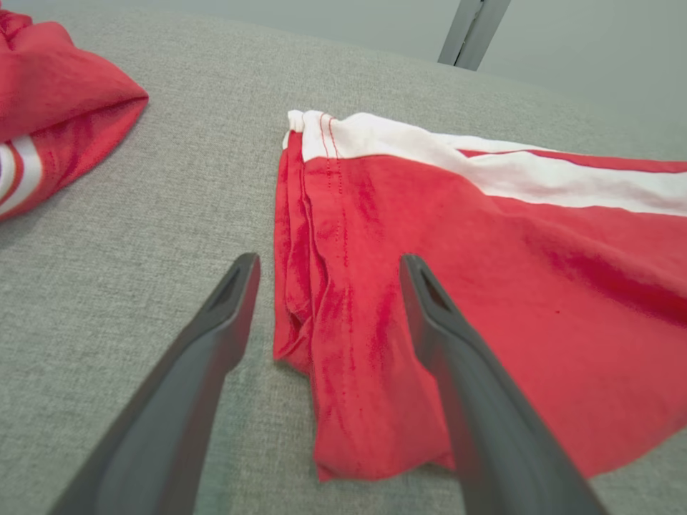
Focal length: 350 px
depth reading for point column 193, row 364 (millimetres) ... 68
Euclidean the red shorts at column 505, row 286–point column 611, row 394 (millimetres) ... 53
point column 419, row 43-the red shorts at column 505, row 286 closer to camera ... red shorts at column 505, row 286
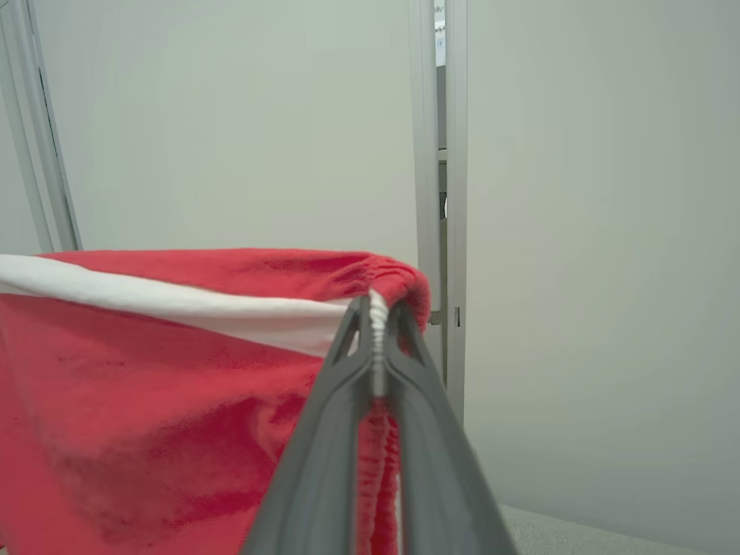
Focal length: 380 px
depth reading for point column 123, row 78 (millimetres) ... 775
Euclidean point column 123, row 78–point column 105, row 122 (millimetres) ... 101
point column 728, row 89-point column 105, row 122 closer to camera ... point column 728, row 89
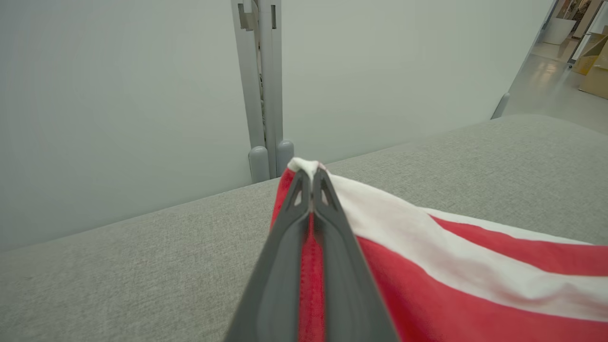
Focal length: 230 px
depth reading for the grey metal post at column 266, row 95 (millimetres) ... 441
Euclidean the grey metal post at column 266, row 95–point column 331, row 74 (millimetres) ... 143
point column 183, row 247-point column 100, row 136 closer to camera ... point column 183, row 247
